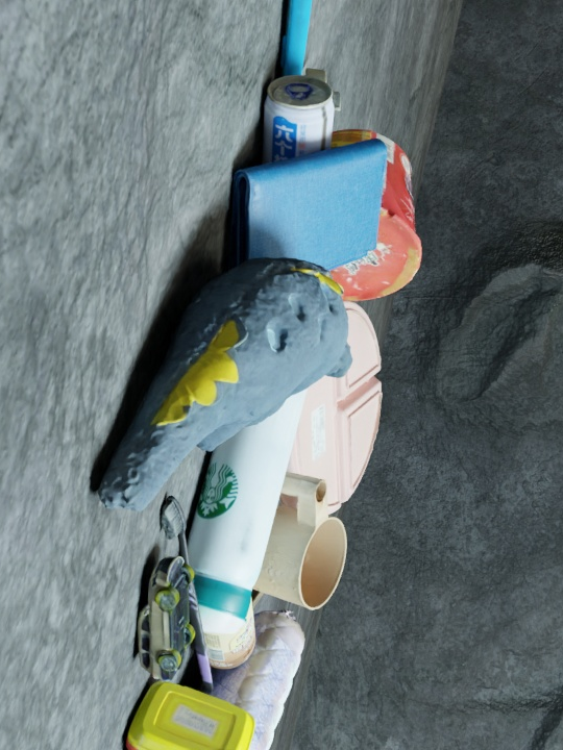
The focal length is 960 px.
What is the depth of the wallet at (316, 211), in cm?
73.2
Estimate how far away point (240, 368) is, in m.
0.61
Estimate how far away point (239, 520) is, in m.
0.76
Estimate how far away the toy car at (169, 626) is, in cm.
69.1
